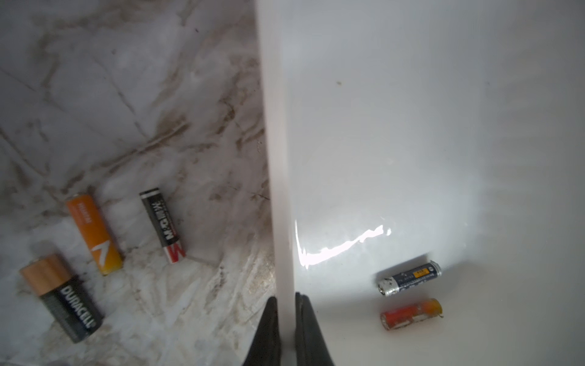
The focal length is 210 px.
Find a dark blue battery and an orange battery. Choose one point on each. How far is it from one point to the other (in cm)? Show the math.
Dark blue battery: at (410, 278), depth ≈ 14.5 cm
Orange battery: at (95, 234), depth ≈ 11.2 cm
Gap in the image plane ≈ 19.5 cm
Depth gap = 14.5 - 11.2 = 3.3 cm
Total distance = √(gap in the image plane² + depth gap²) = √(19.5² + 3.3²) = 19.8 cm
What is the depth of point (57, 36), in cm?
10.4
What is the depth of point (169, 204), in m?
0.123
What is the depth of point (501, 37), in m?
0.119
